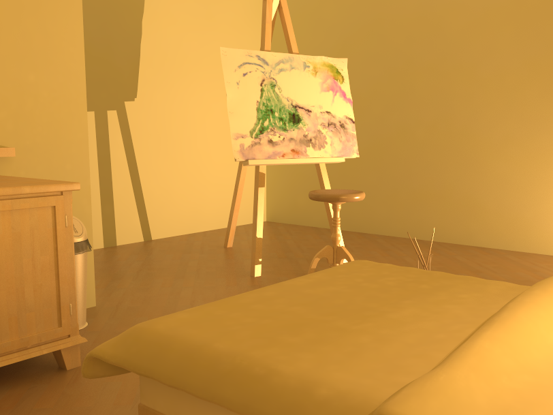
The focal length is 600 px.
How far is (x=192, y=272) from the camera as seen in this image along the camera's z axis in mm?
3970

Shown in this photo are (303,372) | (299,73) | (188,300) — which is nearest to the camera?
(303,372)

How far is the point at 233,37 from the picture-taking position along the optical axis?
5783mm

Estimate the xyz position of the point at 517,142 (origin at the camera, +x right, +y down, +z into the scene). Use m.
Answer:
(1.84, -0.50, 4.64)

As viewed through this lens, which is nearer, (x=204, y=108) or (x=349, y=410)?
(x=349, y=410)

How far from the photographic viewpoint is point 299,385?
3.82 feet

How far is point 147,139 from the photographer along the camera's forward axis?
5.09 metres

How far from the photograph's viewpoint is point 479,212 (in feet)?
16.0

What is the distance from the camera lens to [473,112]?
484 cm

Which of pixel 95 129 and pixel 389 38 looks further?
pixel 389 38

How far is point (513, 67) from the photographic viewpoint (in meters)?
4.61

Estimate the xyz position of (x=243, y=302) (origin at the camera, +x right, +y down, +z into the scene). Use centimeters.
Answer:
(-9, 27, 171)

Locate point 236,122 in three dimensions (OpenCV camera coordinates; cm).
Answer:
(-25, -53, 380)

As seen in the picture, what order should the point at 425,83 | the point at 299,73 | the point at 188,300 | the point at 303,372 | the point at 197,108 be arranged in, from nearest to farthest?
the point at 303,372 → the point at 188,300 → the point at 299,73 → the point at 425,83 → the point at 197,108

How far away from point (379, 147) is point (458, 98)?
0.82 m

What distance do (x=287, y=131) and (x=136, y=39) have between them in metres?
1.74

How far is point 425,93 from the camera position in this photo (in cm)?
509

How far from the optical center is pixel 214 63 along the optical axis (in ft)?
18.4

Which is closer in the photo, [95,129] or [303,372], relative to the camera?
[303,372]

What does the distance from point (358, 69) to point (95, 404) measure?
4.18 m

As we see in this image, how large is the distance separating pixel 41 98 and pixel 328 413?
2322mm

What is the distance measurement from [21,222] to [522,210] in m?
3.77

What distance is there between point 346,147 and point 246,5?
2.33 m
